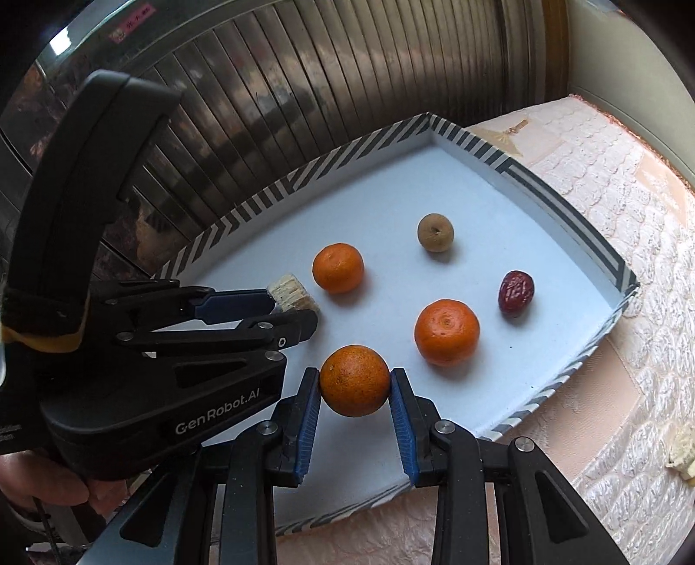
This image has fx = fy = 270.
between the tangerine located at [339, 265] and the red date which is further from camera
The tangerine.
